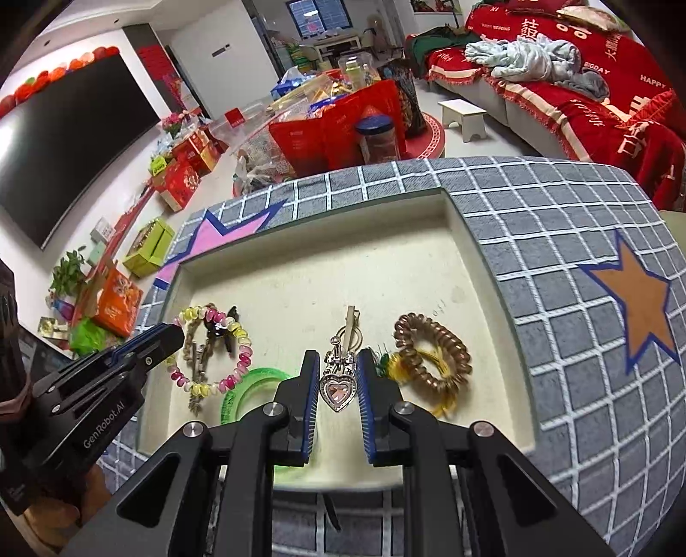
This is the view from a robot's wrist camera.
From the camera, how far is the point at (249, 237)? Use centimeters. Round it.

I'd say 24 cm.

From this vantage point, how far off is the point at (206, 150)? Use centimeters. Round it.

Roughly 202 cm.

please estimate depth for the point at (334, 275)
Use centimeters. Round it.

Maybe 23 cm.

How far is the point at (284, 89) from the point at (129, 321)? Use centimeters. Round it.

Estimated: 144 cm.

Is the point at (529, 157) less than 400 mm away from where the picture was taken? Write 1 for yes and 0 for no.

1

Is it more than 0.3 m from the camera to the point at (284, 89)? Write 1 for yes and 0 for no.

1

